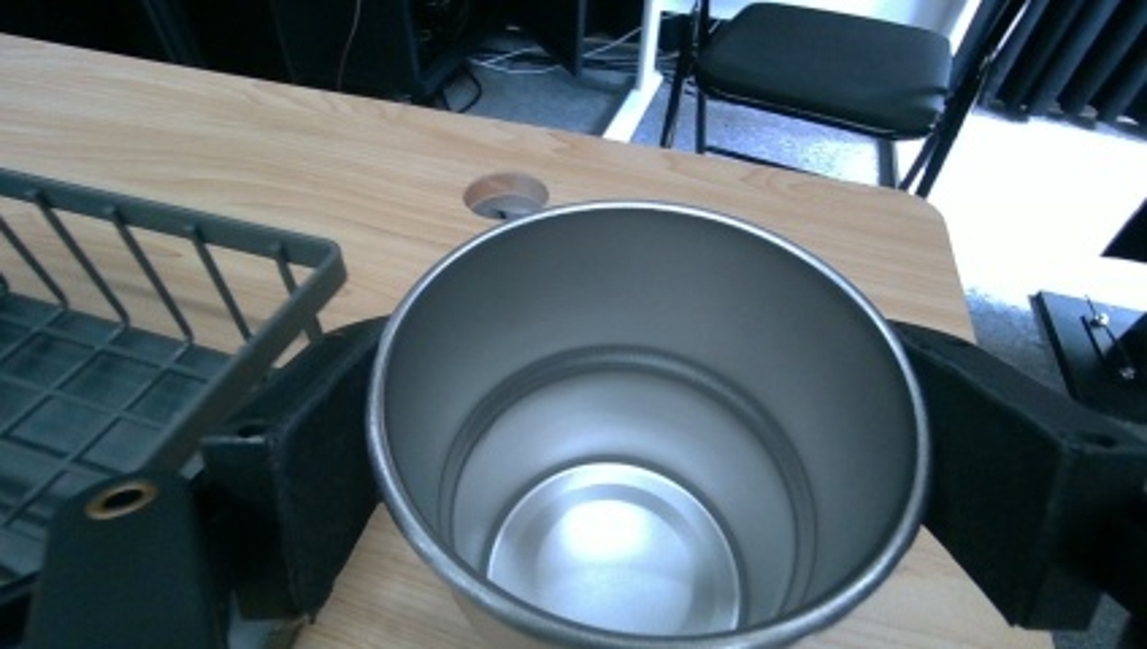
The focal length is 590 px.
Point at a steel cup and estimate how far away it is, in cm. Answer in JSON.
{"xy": [647, 447], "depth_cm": 12.8}
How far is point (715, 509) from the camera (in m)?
0.12
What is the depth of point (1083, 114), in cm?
172.7
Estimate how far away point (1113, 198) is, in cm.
146.6
